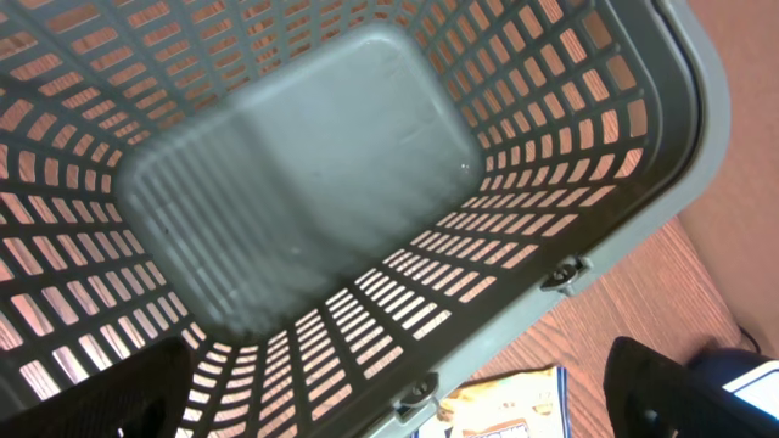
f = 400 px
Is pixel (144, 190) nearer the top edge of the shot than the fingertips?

yes

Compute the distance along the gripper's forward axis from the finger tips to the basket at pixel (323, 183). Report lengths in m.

0.333 m

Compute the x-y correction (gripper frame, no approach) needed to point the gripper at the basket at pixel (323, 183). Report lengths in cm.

left by 7.4 cm; down by 8.1 cm

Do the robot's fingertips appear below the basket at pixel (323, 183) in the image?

yes

